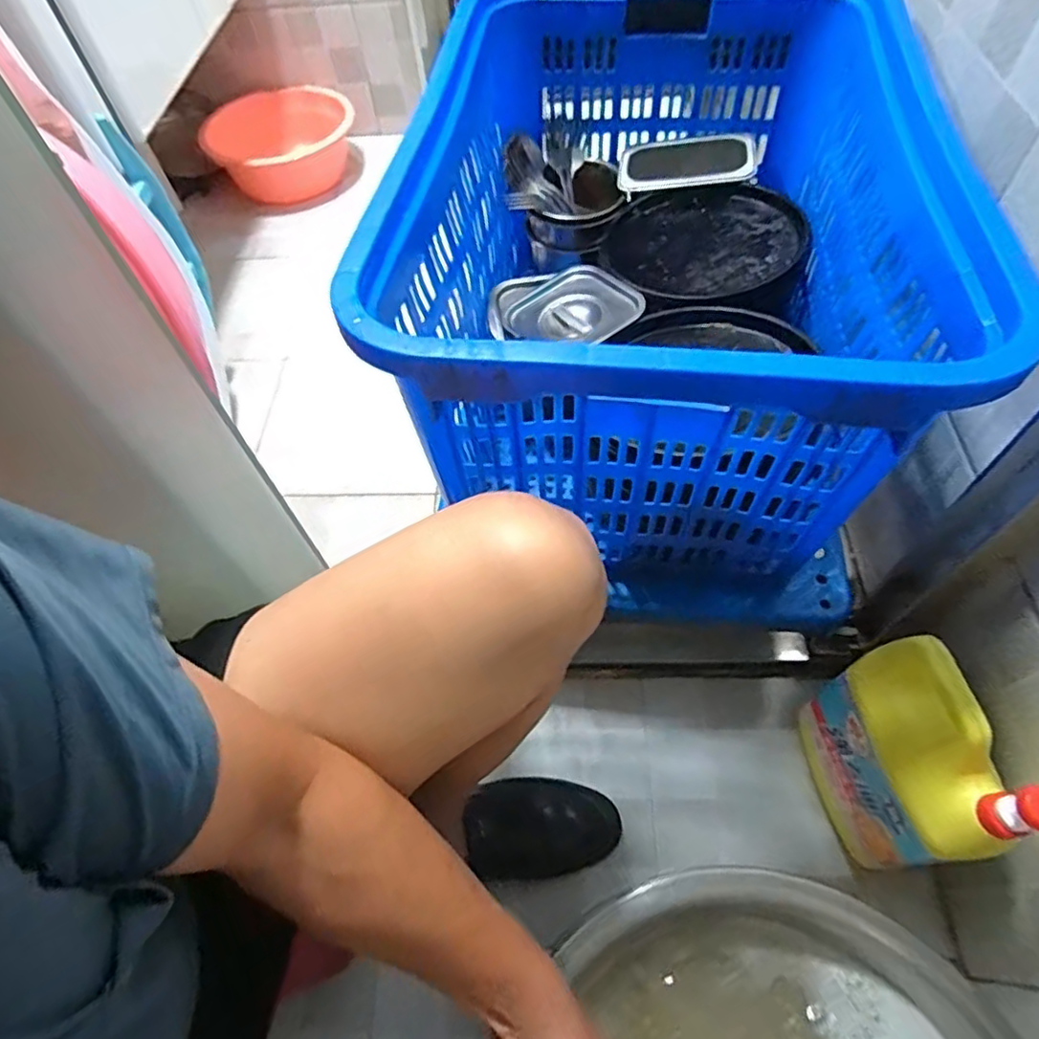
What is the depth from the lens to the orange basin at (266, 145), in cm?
139.0
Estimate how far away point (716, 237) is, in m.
0.725
